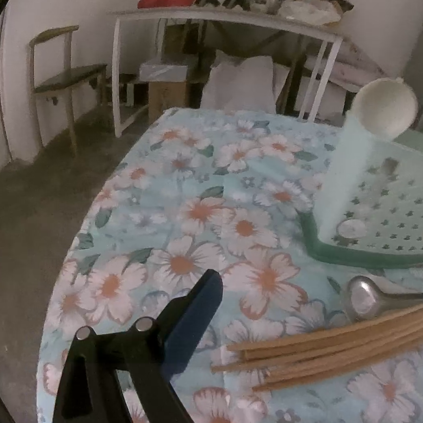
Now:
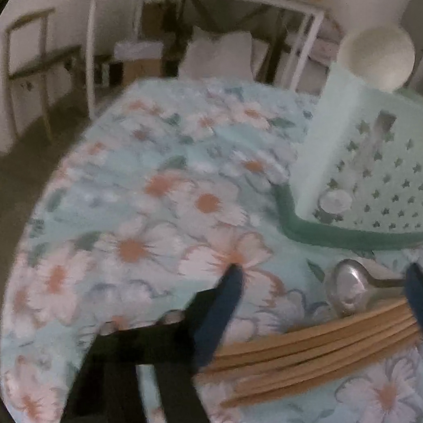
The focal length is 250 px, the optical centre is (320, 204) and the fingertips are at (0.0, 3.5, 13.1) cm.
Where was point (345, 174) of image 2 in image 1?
[359, 207]
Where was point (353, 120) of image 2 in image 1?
[364, 165]
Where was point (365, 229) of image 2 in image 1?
[376, 251]
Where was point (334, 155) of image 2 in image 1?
[349, 192]
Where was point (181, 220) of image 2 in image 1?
[223, 242]
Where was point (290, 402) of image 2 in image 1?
[308, 389]
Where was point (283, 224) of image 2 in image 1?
[308, 246]
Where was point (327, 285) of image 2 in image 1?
[343, 296]
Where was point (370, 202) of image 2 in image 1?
[380, 229]
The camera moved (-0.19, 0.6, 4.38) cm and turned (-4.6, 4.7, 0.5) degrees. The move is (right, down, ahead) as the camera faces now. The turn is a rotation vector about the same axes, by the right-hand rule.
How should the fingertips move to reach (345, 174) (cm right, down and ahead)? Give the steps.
Match in image 1: (359, 207)
Lens distortion: small
Corrected for the turn = (359, 207) rotated by (4.6, -4.7, -0.5) degrees = (338, 187)
Shift in y = 187 - 174 = 13 px
Pixels from centre = 187 - 204 = -17 px
Depth = (focal length × move down - pixels from centre × move ahead) / shift = (250 × 0.6 - (-17) × 4.38) / 13 = (150 - (-74.46)) / 13 = 224.46 / 13 = 17.3 cm
Right of the camera = (x - centre x) × depth / focal length = (345 - 320) × 17.3 / 250 = 1.7 cm
Down from the camera = (y - centre y) × depth / focal length = (174 - 204) × 17.3 / 250 = -2.1 cm
Offset = (right, down, depth) - fingertips = (1.7, -2.1, 17.3) - (0.0, 3.5, 13.1) = (1.7, -5.6, 4.2) cm
Would closing now pinch that exact spot? no
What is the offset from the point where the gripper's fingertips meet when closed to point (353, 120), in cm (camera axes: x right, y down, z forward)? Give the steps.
Match in image 1: (364, 165)
Lens distortion: too large to triangulate
Depth ≈ 14.9 cm
Right of the camera ≈ 2.1 cm
Down from the camera ≈ -5.3 cm
Offset = (right, down, depth) - fingertips = (2.1, -5.3, 14.9) - (0.0, 3.5, 13.1) = (2.1, -8.8, 1.8) cm
Would closing now pinch that exact spot? no
